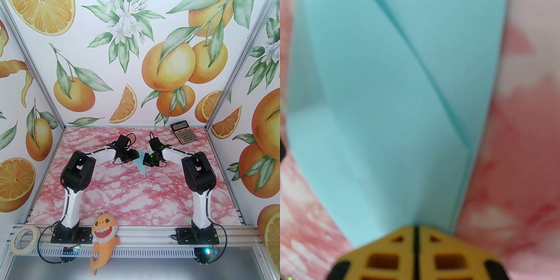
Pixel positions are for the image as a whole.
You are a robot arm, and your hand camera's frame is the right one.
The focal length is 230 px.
Q: Relative to my gripper, is the paper plane located at <390, 96> on the left or the right?
A: Left
Q: in gripper frame, up/down to the paper plane located at <390, 96>? Roughly is fine.
A: 6 centimeters up
Q: Tool tip moves 3 centimeters along its heading. Still short of the paper plane located at <390, 96> afterwards?
A: No
